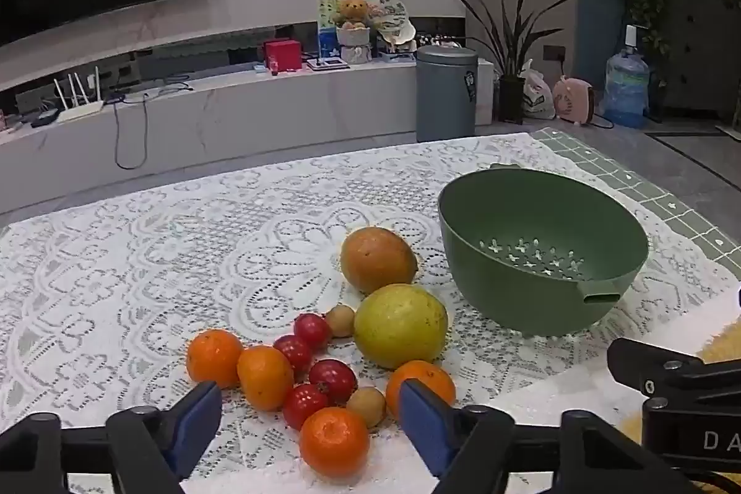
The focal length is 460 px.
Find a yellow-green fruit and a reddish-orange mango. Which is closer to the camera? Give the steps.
Yellow-green fruit: pixel (402, 324), depth ≈ 31.5 cm
Reddish-orange mango: pixel (376, 260), depth ≈ 38.9 cm
Compare the depths: 31.5 < 38.9
Answer: yellow-green fruit
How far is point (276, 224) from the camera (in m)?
0.544
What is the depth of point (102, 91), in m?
1.719
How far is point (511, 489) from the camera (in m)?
0.242
